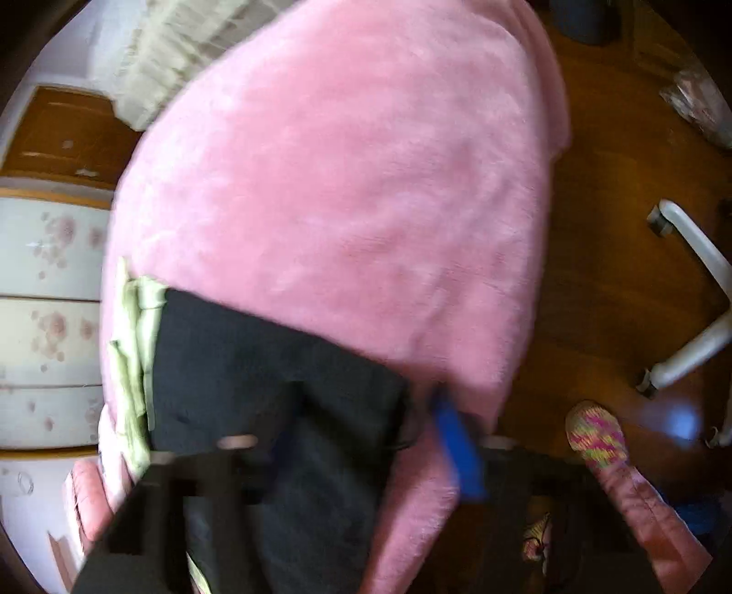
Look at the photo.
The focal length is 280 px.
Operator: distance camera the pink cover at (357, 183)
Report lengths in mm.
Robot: roughly 118 mm
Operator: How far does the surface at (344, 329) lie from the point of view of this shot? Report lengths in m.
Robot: roughly 0.125 m
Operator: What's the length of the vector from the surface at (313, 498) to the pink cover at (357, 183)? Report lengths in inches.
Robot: roughly 5.9 in
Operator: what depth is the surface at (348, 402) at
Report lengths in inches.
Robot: roughly 4.4 in
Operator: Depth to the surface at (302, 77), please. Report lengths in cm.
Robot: roughly 13.4 cm
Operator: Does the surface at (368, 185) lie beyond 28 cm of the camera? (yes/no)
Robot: no
